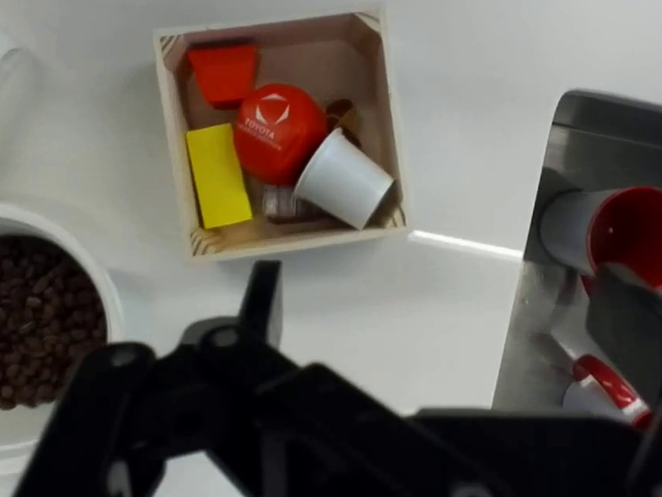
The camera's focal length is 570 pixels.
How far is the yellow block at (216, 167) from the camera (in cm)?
34.5
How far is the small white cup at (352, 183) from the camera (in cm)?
33.1
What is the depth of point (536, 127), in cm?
39.0
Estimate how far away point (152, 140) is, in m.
0.379
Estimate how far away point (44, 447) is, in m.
0.086
